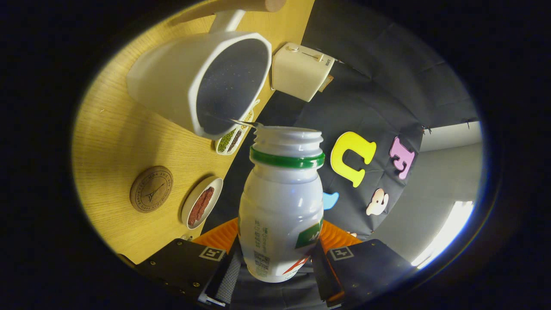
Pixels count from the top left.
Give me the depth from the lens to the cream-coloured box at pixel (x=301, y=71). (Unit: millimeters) 300 mm from the camera.
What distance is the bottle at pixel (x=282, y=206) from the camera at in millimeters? Close to 71 mm.
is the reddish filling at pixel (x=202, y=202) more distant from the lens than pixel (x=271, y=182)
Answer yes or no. yes
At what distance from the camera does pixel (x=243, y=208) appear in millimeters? It's 82 mm away.
